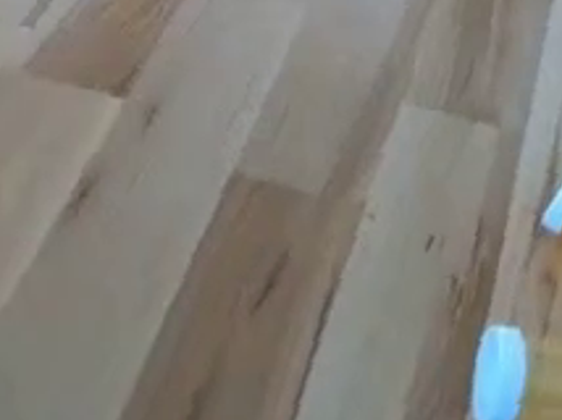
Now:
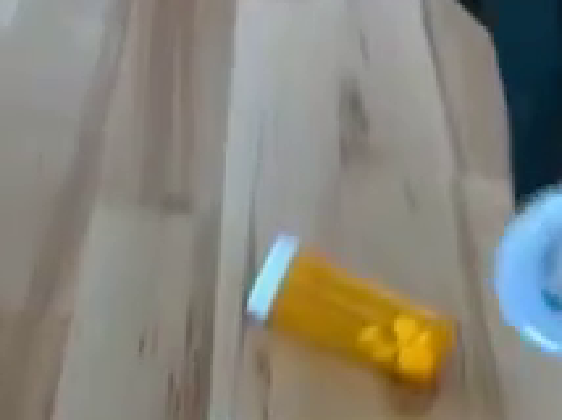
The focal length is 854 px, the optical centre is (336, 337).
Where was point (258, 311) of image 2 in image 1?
[553, 224]
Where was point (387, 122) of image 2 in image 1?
out of view
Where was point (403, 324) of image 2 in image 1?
out of view
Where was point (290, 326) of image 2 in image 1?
out of view
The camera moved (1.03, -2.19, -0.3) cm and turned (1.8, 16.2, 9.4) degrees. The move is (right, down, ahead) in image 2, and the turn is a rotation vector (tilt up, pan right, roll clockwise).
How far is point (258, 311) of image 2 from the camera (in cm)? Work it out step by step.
Same point in image 1: (553, 224)
Lens distortion: small
Corrected for the turn = (553, 224) rotated by (-1.8, -16.2, -9.4) degrees = (289, 241)
Shift in y = 241 − 311 = -70 px
Pixels from centre = 241 − 337 = -96 px
Depth = (focal length × move down − pixels from centre × move ahead) ÷ shift = (854 × (-2.19) − (-96) × (-0.3)) ÷ (-70) = (-1870.26 − 28.8) ÷ (-70) = -1899.06 ÷ (-70) = 27.1 cm
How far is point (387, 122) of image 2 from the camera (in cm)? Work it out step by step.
Same point in image 1: out of view, so can't triangulate
Estimated depth ≈ 35.0 cm
